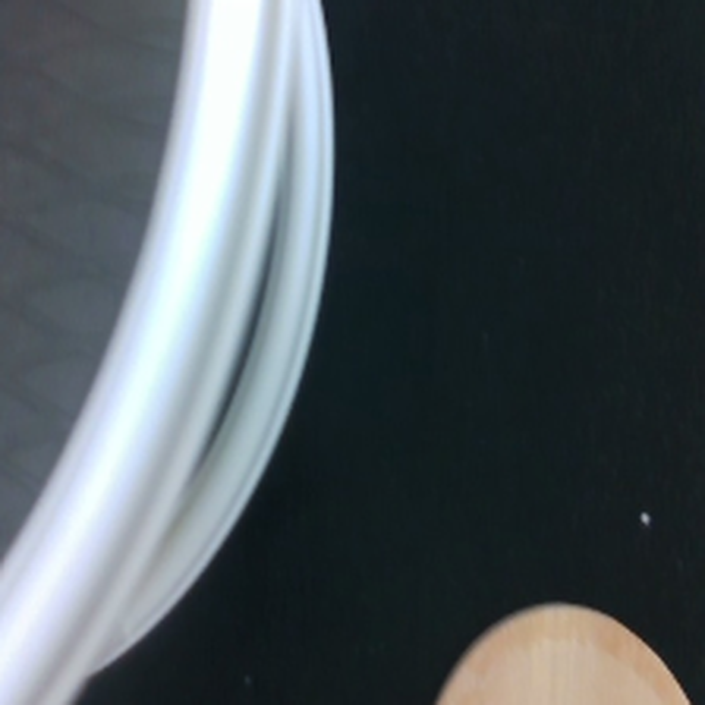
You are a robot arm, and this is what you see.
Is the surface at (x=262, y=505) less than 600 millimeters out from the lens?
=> Yes
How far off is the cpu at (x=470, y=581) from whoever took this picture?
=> The camera can't see the cpu from here.
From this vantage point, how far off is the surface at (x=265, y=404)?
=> About 316 millimeters from the camera.
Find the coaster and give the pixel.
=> (x=552, y=662)
